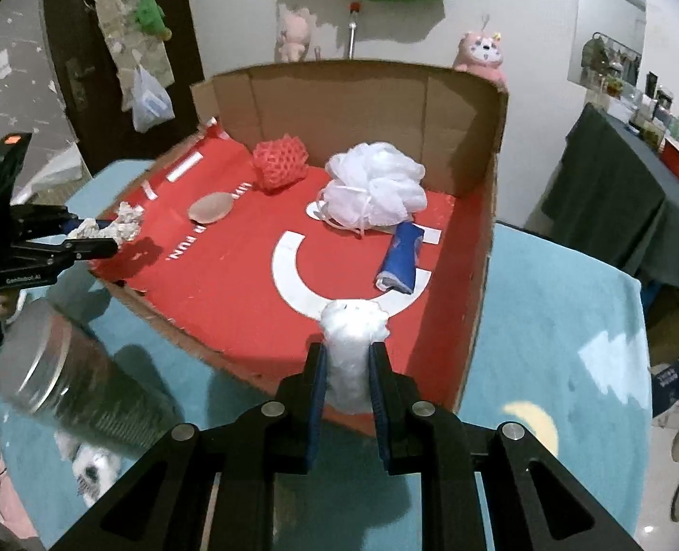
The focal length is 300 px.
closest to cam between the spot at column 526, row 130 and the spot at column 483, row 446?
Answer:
spot at column 483, row 446
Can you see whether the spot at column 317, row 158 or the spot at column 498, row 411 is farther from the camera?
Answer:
spot at column 317, row 158
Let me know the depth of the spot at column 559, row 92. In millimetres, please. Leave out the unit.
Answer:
670
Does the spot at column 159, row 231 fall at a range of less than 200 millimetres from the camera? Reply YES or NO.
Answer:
NO
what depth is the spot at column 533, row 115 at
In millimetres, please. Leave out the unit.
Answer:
793
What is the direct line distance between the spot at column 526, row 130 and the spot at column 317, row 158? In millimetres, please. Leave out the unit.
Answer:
983
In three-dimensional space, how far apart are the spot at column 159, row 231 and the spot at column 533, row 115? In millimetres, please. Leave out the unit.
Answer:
1176
